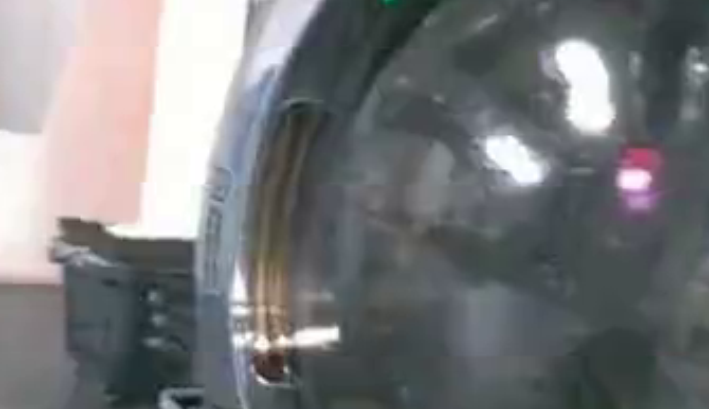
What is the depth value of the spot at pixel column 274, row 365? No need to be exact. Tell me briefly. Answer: Looks like 0.53 m.
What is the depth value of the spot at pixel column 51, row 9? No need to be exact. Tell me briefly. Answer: Looks like 1.64 m.
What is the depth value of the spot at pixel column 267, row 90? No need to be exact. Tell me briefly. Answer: Looks like 0.50 m.
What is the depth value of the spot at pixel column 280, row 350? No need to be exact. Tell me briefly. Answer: Looks like 0.53 m.
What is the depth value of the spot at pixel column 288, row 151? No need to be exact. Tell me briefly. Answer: Looks like 0.51 m.
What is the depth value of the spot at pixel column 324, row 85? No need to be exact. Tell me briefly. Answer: Looks like 0.50 m.
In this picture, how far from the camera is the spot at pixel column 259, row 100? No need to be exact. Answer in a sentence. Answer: I'd say 0.51 m.
